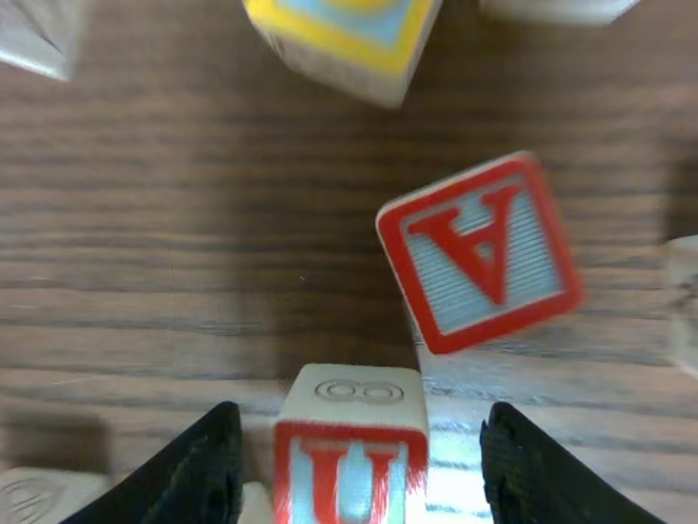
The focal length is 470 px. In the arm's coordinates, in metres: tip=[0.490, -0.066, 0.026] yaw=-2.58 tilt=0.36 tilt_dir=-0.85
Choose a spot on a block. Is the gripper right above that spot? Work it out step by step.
Block: at (352, 424)
Where the gripper would land: (353, 429)
Offset right in the picture ≈ 0.000 m
Offset up in the picture ≈ 0.004 m
Picture right, in the arm's axes = (cos(yaw), sin(yaw)) = (cos(-2.58), sin(-2.58)) = (-0.846, -0.533)
Picture up, in the arm's axes = (-sin(yaw), cos(yaw)) = (0.533, -0.846)
Move = offset right × picture right + offset up × picture up = 0.000 × (-0.846, -0.533) + 0.004 × (0.533, -0.846) = (0.002, -0.003) m
Goal = tip + move = (0.490, -0.066) + (0.002, -0.003) = (0.492, -0.069) m
Length of the move = √(0.002² + (-0.003)²) = 0.004 m
Lined up (within 0.02 m)? 0.004 < 0.02, so yes
